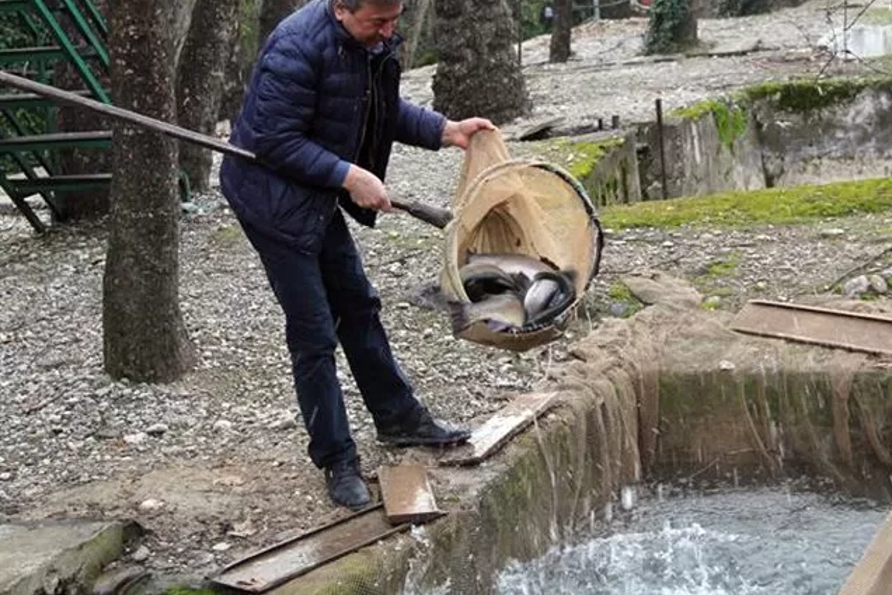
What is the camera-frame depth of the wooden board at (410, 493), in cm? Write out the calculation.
Edges: (403, 462), (416, 523)
Physical size across the line of sight ≈ 21.1 cm
Size in pixels = √((416 − 403)² + (523 − 462)²) = 62 px
Focal length ≈ 1350 px
Distance = focal length × physical size / size in pixels = 1350 × 21.1 / 62 = 459.4 cm
